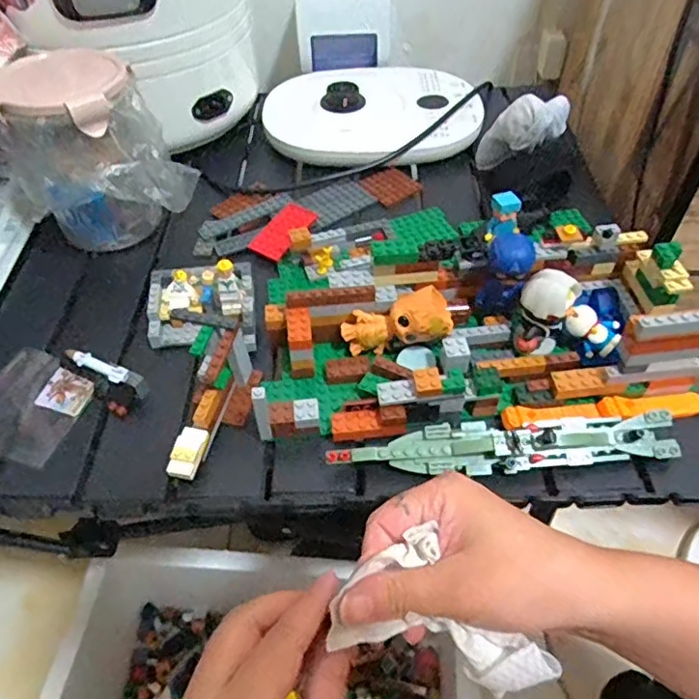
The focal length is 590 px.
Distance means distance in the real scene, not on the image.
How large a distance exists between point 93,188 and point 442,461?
13.13 inches

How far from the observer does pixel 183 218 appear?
555 mm

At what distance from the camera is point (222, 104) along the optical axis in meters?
0.60

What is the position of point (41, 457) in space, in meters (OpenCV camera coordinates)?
(-0.207, 0.072, 0.399)

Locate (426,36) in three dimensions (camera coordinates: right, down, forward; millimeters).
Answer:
(104, -426, 809)

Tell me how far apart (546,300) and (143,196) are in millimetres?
322

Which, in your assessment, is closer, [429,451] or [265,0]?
[429,451]

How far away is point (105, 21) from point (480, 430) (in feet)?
1.49

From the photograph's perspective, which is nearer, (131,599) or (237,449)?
(237,449)

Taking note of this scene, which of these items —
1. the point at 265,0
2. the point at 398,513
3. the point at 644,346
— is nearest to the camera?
the point at 398,513

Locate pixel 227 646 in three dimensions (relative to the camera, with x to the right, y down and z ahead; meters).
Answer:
(-0.052, 0.127, 0.255)

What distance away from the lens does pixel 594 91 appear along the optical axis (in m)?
0.68

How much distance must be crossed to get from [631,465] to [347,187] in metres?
0.36

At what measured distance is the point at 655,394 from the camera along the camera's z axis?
1.332 ft

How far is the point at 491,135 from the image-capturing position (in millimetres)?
556

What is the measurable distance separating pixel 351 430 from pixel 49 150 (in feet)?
1.04

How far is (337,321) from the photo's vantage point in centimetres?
43.7

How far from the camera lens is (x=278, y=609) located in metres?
0.28

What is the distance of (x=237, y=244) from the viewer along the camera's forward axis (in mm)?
527

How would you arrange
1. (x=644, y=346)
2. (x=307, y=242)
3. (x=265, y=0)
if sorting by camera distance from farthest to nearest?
(x=265, y=0) > (x=307, y=242) > (x=644, y=346)

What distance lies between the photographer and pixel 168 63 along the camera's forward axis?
54.8 centimetres

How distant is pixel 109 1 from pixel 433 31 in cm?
46.5

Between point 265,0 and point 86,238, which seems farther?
point 265,0
